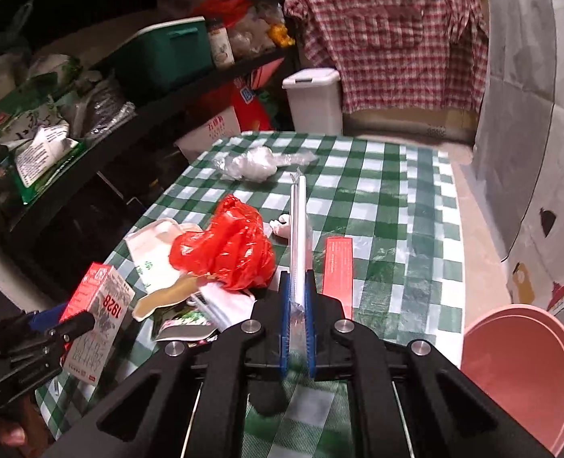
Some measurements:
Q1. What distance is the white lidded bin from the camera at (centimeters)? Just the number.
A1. 81.4

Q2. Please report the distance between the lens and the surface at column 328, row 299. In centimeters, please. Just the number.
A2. 9.7

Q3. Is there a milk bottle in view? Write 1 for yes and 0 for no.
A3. 0

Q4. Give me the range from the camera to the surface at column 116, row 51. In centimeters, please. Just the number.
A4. 34.0

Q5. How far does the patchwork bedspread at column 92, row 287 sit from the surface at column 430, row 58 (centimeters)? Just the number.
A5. Patchwork bedspread not visible

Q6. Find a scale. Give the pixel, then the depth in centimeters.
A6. No scale visible

